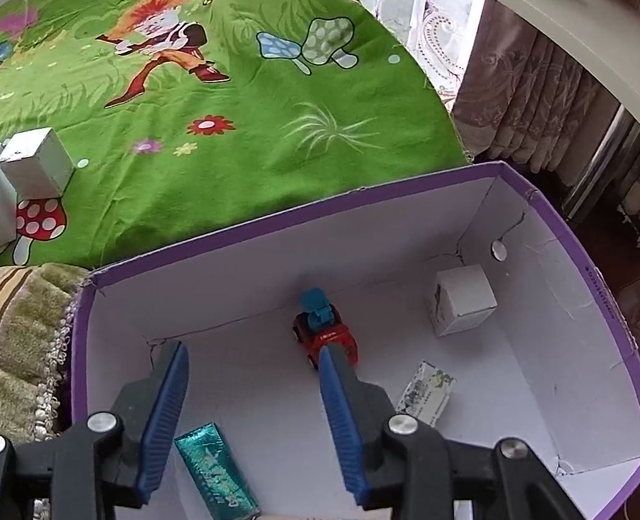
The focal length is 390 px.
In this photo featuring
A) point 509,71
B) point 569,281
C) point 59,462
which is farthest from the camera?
point 509,71

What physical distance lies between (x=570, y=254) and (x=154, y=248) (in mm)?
277

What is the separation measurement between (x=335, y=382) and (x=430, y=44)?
3.160 feet

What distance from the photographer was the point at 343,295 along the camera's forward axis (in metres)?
0.322

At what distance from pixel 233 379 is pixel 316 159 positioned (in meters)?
0.170

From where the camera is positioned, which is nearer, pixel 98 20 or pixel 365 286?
pixel 365 286

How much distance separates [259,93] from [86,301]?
0.702 ft

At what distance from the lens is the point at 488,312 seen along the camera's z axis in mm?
281

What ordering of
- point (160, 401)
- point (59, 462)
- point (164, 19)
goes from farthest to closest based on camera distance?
1. point (164, 19)
2. point (160, 401)
3. point (59, 462)

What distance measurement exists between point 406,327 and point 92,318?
23.4 cm

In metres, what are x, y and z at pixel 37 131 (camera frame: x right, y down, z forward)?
(-0.199, -0.093, 0.210)

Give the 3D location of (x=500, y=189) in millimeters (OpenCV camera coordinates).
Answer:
(140, -52, 270)

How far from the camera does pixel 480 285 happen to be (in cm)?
28.6

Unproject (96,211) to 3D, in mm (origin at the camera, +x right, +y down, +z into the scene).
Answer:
(-148, -32, 226)

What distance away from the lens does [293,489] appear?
23.4 centimetres

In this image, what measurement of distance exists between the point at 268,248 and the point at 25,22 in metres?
0.598

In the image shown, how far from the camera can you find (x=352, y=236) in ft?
0.852

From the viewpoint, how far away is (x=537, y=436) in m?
0.261

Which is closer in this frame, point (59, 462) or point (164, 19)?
point (59, 462)

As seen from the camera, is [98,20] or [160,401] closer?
[160,401]

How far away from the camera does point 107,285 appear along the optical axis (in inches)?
7.83

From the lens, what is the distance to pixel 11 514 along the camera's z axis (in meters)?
0.043

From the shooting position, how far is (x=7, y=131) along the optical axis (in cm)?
28.0
